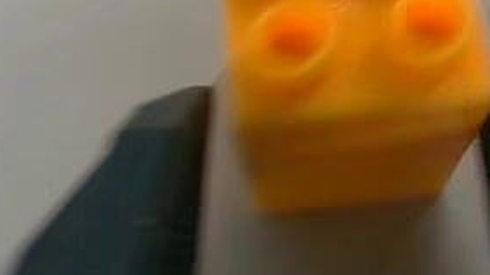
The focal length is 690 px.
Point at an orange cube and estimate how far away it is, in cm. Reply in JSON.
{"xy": [367, 75], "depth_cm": 8.3}
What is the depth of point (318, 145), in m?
0.086
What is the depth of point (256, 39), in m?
0.084
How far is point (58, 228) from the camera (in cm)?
6.8
